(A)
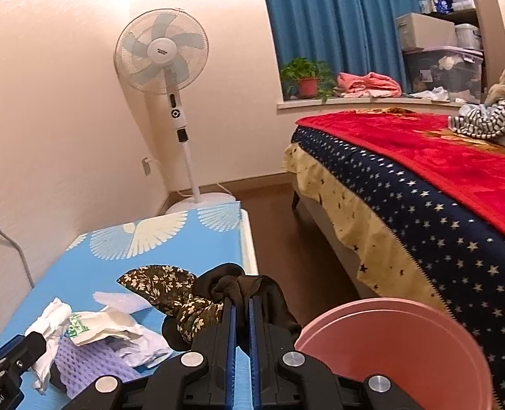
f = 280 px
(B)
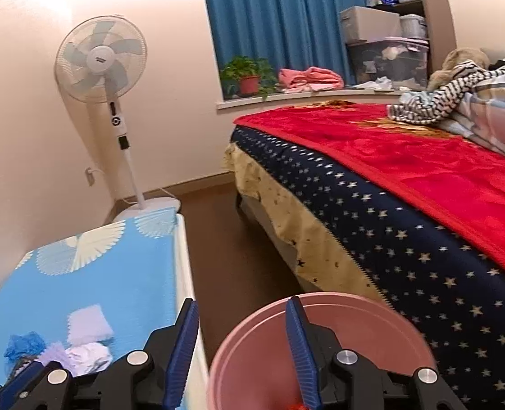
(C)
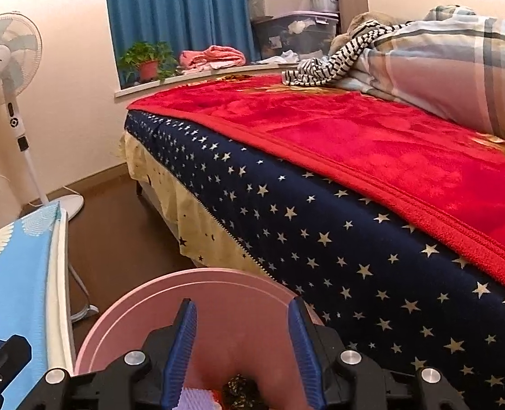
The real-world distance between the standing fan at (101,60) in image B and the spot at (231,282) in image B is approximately 43 inches.
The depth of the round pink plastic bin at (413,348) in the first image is 12 inches.
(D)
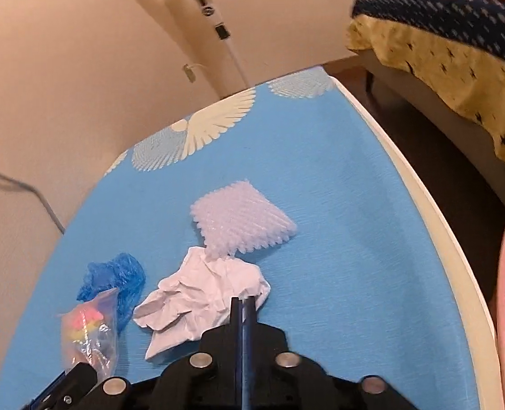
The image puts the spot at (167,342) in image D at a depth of 6 inches.
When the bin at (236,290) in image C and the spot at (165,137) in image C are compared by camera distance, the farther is the spot at (165,137) in image C.
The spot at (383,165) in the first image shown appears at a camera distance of 18 inches.
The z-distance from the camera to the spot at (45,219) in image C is 18 inches.
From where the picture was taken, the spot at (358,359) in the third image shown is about 3 inches away.
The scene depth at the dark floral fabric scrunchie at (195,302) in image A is 6 inches.
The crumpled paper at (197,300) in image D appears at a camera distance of 6 inches.
